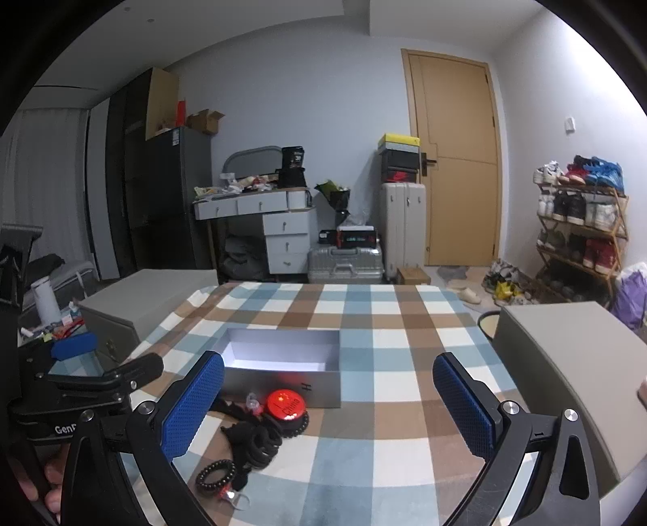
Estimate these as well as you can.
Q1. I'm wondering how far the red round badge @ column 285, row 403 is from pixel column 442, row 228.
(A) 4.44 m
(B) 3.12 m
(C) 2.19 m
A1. C

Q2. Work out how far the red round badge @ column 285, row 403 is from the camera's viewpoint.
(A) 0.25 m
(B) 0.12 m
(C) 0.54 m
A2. A

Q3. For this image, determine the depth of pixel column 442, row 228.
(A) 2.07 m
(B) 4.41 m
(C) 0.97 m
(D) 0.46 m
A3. A

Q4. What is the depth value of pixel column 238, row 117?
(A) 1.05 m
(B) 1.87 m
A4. B

